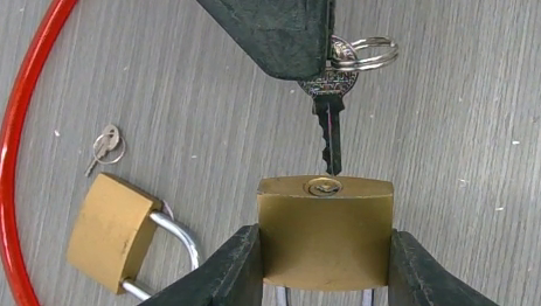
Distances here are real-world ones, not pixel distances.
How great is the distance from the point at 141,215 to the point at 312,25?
0.25 meters

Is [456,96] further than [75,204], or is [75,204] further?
[75,204]

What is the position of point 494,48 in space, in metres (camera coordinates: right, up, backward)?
(0.118, 0.055, -0.255)

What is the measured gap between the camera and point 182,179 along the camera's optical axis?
33.7cm

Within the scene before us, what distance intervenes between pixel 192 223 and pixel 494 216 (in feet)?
0.61

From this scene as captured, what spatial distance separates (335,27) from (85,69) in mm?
195

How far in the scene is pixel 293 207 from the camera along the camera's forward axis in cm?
13.2

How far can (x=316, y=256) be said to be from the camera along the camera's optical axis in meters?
0.14

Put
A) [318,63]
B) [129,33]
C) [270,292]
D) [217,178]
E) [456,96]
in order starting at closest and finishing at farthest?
[318,63] < [456,96] < [270,292] < [217,178] < [129,33]

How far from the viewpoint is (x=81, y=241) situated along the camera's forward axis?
0.35 metres

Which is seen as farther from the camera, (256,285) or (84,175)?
(84,175)

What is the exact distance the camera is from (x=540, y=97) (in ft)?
0.79

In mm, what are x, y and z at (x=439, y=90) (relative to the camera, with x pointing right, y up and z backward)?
(92, 34, -265)

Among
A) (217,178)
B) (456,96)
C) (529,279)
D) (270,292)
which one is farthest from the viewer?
(217,178)

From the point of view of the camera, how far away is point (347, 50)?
4.39 inches

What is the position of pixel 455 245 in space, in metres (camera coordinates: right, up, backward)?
(0.096, -0.048, -0.251)

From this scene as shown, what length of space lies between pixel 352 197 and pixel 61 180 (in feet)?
1.02

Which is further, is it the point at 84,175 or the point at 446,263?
the point at 84,175

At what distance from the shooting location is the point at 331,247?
13.5 cm

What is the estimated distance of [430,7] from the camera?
0.27 metres

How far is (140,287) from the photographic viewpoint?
1.122 feet

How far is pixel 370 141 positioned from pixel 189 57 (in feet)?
0.46

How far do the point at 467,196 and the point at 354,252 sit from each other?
141 millimetres
